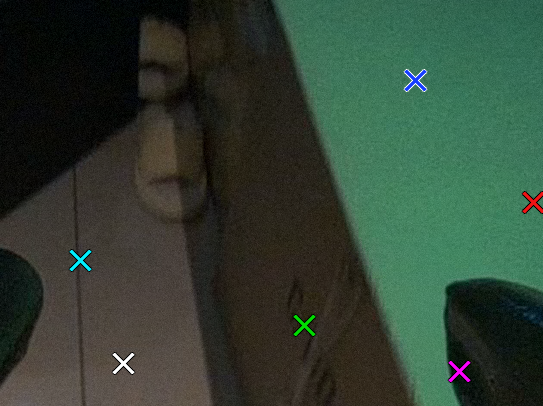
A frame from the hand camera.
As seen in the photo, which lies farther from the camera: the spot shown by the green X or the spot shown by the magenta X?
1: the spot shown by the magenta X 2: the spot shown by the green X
2
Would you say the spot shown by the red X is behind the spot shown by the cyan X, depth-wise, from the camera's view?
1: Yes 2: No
2
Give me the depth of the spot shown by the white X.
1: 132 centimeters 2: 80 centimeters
2
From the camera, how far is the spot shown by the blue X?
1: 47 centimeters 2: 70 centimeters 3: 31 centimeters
3
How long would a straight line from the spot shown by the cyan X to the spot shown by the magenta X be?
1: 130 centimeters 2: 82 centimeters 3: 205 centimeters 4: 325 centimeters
2
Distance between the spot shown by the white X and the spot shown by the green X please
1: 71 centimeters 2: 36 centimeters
2
